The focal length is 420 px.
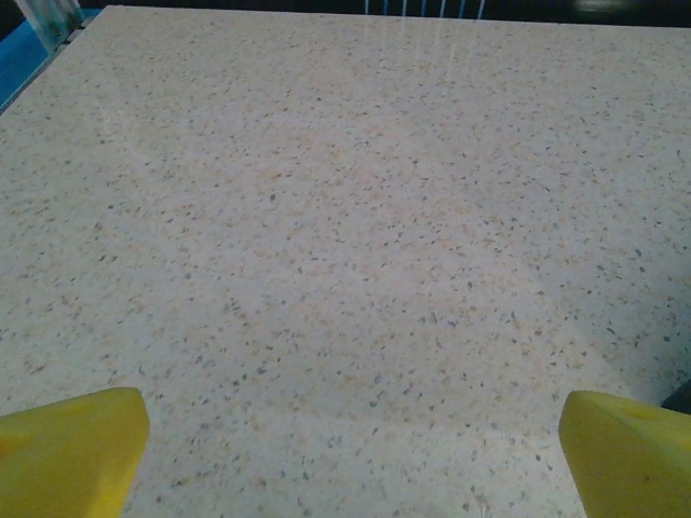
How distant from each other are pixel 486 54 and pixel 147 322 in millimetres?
335

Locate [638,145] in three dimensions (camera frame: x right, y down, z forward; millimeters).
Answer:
(200, -77, 284)

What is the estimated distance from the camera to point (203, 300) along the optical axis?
0.710 feet

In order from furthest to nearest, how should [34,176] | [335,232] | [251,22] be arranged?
[251,22], [34,176], [335,232]

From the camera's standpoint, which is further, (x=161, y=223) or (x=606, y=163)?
(x=606, y=163)

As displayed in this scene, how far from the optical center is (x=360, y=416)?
181 mm

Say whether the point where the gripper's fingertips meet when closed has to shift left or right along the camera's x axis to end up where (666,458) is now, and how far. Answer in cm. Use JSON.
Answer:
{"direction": "right", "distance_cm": 4.8}

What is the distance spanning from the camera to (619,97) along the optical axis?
0.32 meters

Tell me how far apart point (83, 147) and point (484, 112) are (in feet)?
0.94

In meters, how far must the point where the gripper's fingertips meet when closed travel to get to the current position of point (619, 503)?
0.05

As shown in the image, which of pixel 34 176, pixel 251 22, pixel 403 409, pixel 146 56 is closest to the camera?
pixel 403 409

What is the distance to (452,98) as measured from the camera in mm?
318

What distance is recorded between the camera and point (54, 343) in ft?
0.67

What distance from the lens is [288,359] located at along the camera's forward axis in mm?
197

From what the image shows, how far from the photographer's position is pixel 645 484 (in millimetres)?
68

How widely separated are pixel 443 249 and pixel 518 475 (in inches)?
4.50

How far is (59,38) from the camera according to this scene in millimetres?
429

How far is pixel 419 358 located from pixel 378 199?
0.341 feet

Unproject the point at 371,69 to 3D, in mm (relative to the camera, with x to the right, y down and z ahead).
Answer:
(22, -155, 344)

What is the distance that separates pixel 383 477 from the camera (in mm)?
167

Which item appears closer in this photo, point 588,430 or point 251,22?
point 588,430

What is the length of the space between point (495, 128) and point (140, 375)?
0.27 meters

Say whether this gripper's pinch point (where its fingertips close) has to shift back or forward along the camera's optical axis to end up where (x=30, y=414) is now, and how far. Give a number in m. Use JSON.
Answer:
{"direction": "back", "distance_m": 0.017}

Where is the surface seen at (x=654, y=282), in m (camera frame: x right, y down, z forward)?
(0.163, 0.013, 0.219)

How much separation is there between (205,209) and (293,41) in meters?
0.21

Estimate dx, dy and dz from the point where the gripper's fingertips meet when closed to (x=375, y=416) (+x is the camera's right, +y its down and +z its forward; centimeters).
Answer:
(1.2, 3.4, 8.8)
